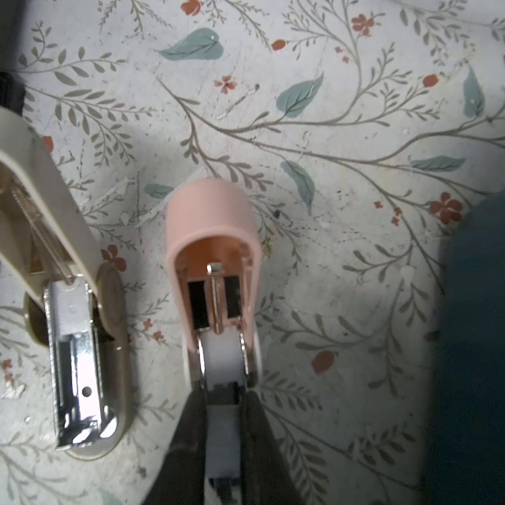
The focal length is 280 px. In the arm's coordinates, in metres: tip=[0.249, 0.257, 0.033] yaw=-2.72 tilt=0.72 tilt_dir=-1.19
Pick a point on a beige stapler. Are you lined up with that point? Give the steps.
Beige stapler: pixel (80, 333)
Going straight down, the gripper lands at: (221, 407)
Error right in the image: about -0.051 m
Error up in the image: about 0.022 m
Image right, in the arm's axes = (cos(yaw), sin(yaw)) = (cos(-2.72), sin(-2.72)) = (-0.912, -0.409)
Image up, in the arm's axes = (-sin(yaw), cos(yaw)) = (0.409, -0.912)
Move = error right * image right + error up * image up = -0.051 * (-0.912, -0.409) + 0.022 * (0.409, -0.912) = (0.056, 0.001) m
New position = tip + move = (0.249, 0.257) + (0.056, 0.001) = (0.305, 0.258) m
Distance to move = sqrt(0.056^2 + 0.001^2) = 0.056 m
Lined up (within 0.02 m)? 0.056 >= 0.02, so no
